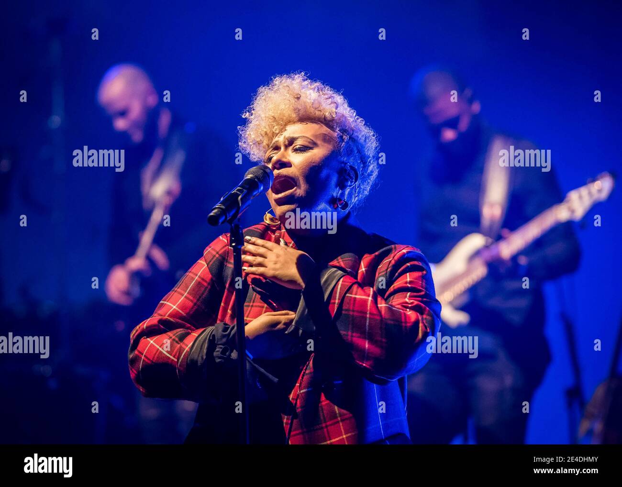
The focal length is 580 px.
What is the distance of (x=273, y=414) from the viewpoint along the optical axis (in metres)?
1.92

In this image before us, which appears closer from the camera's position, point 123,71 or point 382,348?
point 382,348

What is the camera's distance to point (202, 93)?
2.79m

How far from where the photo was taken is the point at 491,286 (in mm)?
2889

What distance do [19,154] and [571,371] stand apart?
2.90 m

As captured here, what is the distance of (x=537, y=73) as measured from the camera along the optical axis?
2840mm

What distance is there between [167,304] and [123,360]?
0.92 m

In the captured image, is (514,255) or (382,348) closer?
(382,348)

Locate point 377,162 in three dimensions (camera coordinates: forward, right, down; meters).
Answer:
(2.75, 0.32, -0.39)

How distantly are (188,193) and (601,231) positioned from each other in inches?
80.2

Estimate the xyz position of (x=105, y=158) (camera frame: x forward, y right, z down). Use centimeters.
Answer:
(280, -100, -41)

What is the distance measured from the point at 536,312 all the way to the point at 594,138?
0.90m

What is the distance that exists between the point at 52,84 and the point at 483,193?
2.19 meters

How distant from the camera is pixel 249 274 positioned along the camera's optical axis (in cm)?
196

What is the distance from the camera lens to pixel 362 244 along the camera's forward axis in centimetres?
206

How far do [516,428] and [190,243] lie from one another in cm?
181

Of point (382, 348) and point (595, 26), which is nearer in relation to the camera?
point (382, 348)

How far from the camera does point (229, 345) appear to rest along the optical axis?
1801 mm

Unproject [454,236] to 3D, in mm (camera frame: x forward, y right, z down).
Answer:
(2848, 709, -34)

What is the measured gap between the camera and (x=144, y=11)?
9.30 feet

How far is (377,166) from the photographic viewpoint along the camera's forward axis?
8.87ft
